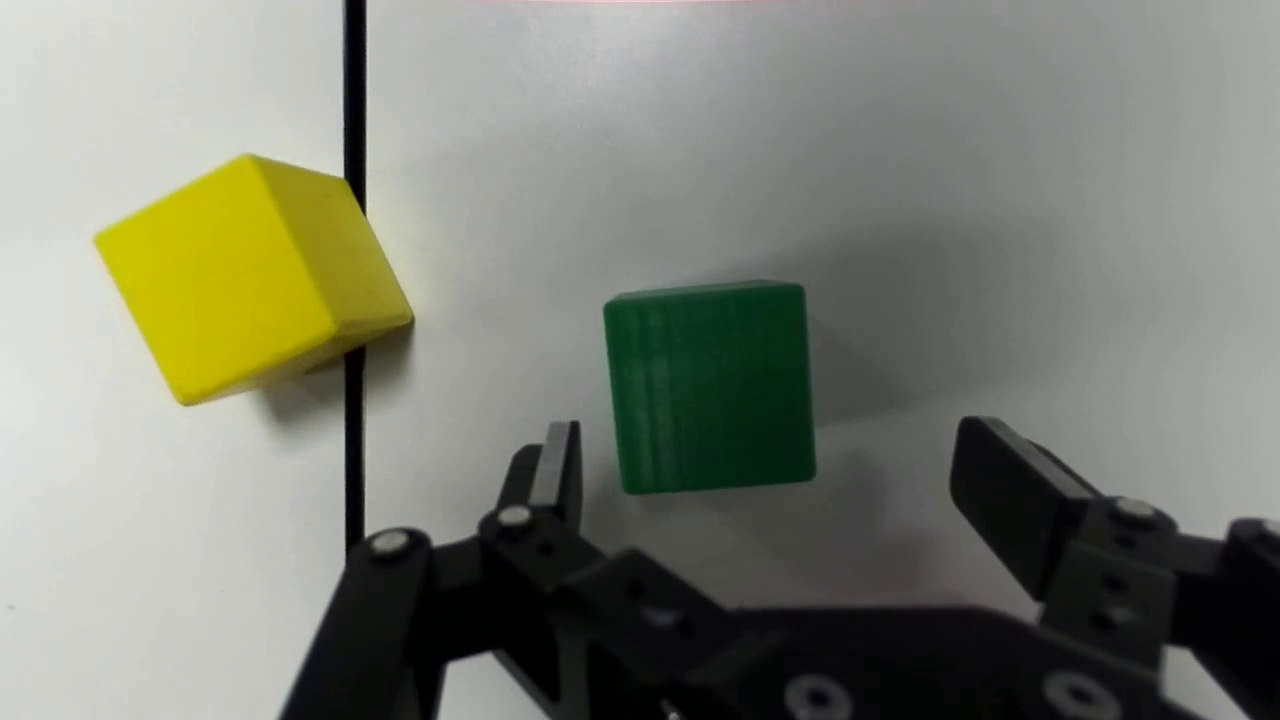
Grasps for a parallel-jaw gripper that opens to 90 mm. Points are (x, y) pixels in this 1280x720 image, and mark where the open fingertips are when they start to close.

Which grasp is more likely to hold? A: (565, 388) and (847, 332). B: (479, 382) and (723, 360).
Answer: A

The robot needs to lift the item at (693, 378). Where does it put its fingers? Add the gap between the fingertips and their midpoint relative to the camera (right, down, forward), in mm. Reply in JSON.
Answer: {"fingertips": [[581, 385], [829, 361]], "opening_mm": 72, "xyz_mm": [21, 4, 197]}

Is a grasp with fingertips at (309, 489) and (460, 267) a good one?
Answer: No

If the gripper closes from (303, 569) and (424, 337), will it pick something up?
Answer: No

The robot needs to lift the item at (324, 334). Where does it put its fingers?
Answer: [[236, 407], [330, 148]]

